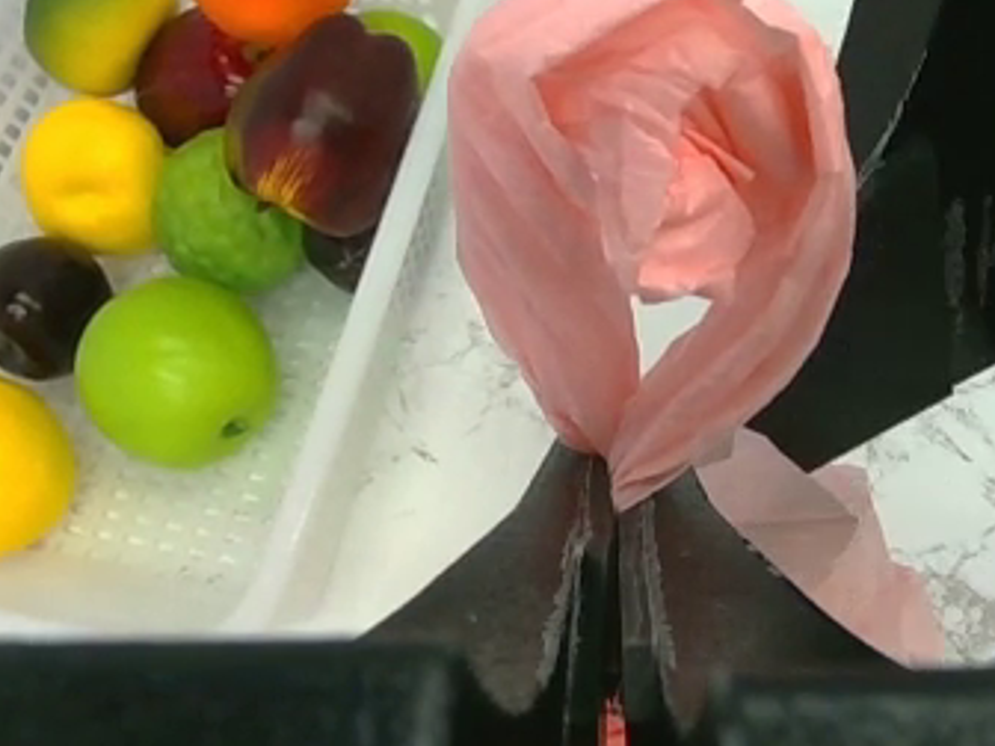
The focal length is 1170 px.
In normalised coordinates running from -1 at the left edge to +1 at the right edge, is the white lattice basket at 161,549's horizontal coordinate positive or negative?
=> negative
If this photo were rotated 180 degrees, would the green apple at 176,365 end up right of centre?
=> yes
